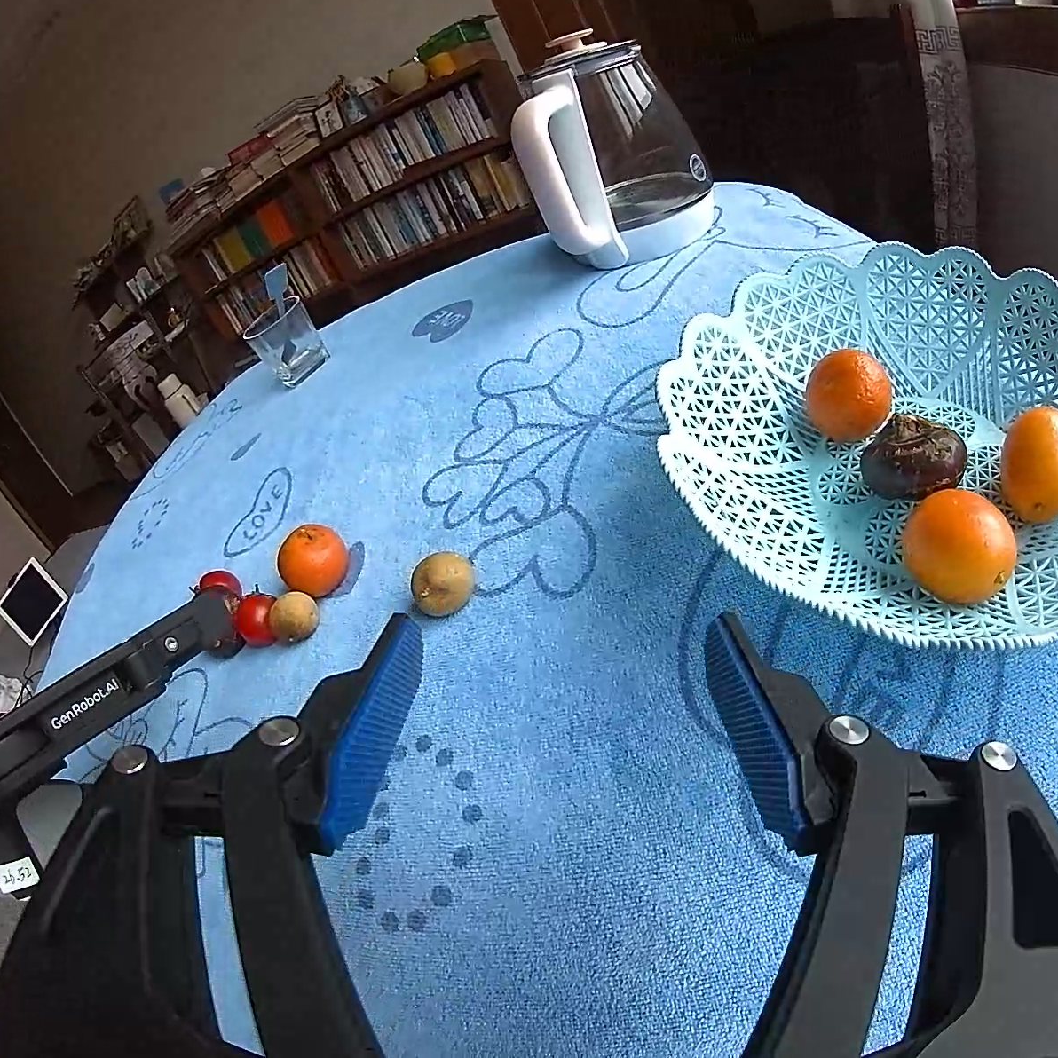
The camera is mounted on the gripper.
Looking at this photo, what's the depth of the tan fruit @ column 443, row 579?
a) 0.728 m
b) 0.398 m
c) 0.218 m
c)

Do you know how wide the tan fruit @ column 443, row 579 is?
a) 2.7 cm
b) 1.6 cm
a)

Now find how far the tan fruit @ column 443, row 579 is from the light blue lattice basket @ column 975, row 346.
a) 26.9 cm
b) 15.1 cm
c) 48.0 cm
a)

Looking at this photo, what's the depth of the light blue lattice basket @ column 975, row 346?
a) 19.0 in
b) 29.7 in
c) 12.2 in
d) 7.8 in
d)

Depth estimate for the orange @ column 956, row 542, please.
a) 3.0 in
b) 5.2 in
b)

